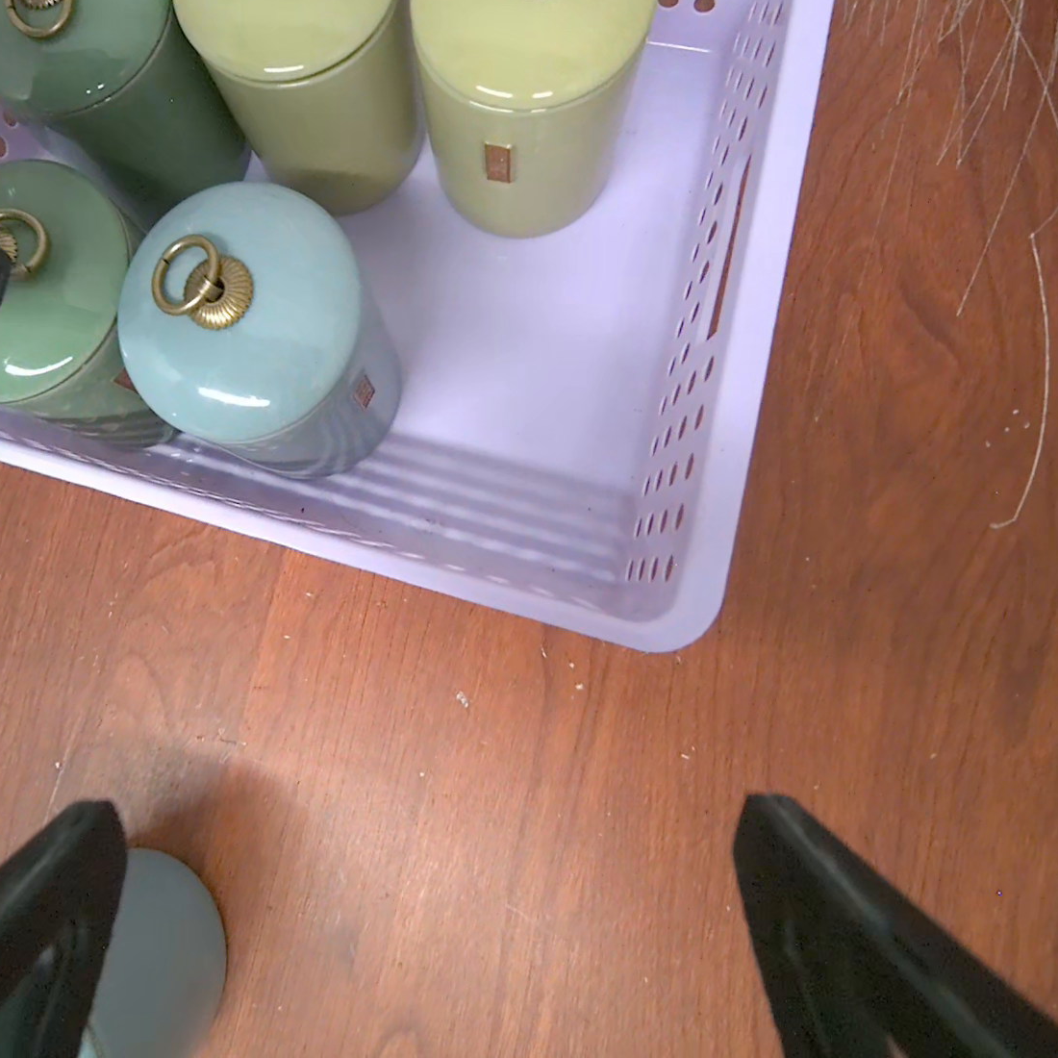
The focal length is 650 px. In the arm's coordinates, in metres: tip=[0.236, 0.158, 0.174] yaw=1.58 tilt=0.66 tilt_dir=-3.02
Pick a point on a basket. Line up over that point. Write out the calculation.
Basket: pixel (550, 491)
Going straight down, the gripper lands at: (478, 696)
Gap right in the picture ~ 0.030 m
Gap up in the picture ~ 0.077 m
Picture right, in the arm's axes = (cos(yaw), sin(yaw)) = (cos(1.58), sin(1.58)) = (-0.009, 1.000)
Picture up, in the arm's axes = (-sin(yaw), cos(yaw)) = (-1.000, -0.009)
Move = gap right * picture right + gap up * picture up = 0.030 * (-0.009, 1.000) + 0.077 * (-1.000, -0.009) = (-0.077, 0.029) m
New position = tip + move = (0.236, 0.158) + (-0.077, 0.029) = (0.159, 0.187) m
Distance to move = sqrt((-0.077)**2 + 0.029**2) = 0.082 m
Lined up already (within 0.02 m)? 0.082 >= 0.02, so no
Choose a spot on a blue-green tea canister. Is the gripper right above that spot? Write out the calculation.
Blue-green tea canister: pixel (75, 45)
Going straight down, the gripper lands at: (478, 696)
Gap right in the picture ~ -0.132 m
Gap up in the picture ~ 0.205 m
Picture right, in the arm's axes = (cos(yaw), sin(yaw)) = (cos(1.58), sin(1.58)) = (-0.009, 1.000)
Picture up, in the arm's axes = (-sin(yaw), cos(yaw)) = (-1.000, -0.009)
Move = gap right * picture right + gap up * picture up = -0.132 * (-0.009, 1.000) + 0.205 * (-1.000, -0.009) = (-0.204, -0.134) m
New position = tip + move = (0.236, 0.158) + (-0.204, -0.134) = (0.032, 0.024) m
Distance to move = sqrt((-0.204)**2 + (-0.134)**2) = 0.244 m
Lined up (within 0.02 m)? 0.244 >= 0.02, so no
